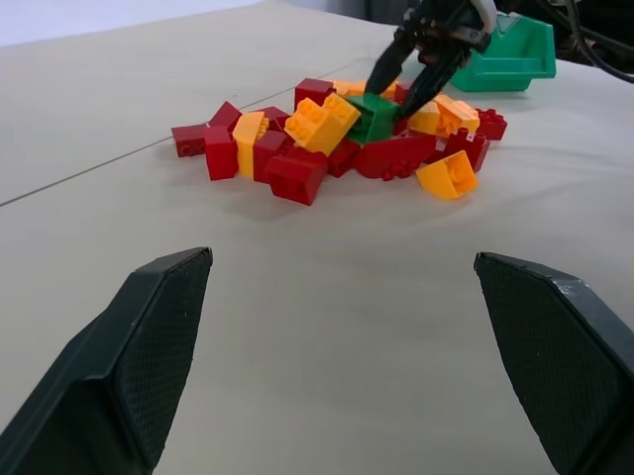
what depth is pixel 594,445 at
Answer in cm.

6.0

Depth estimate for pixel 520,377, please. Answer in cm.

7.9

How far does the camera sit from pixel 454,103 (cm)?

36.7

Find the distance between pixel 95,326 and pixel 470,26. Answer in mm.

332

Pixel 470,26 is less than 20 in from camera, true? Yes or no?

Yes

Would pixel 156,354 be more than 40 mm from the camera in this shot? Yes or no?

Yes

